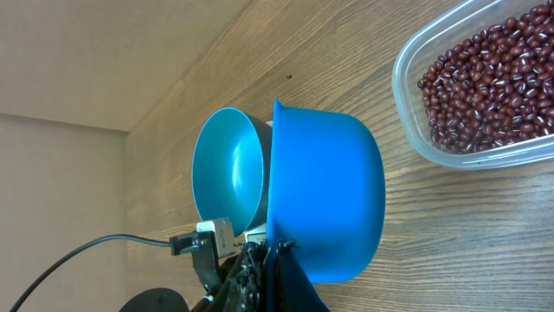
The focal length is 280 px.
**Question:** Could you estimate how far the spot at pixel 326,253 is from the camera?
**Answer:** I'd estimate 92 millimeters.

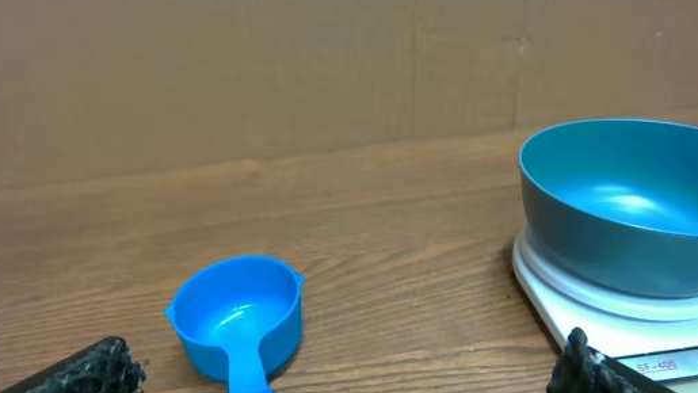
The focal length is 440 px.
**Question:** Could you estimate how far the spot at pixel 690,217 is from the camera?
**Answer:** I'd estimate 330 millimeters.

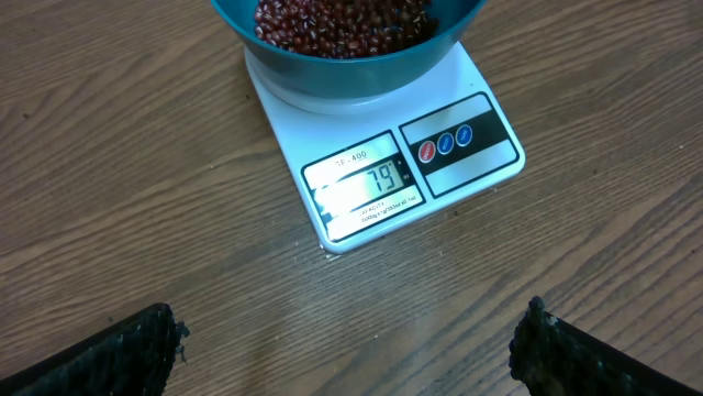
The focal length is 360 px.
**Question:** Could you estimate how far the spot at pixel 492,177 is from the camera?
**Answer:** I'd estimate 241 millimeters.

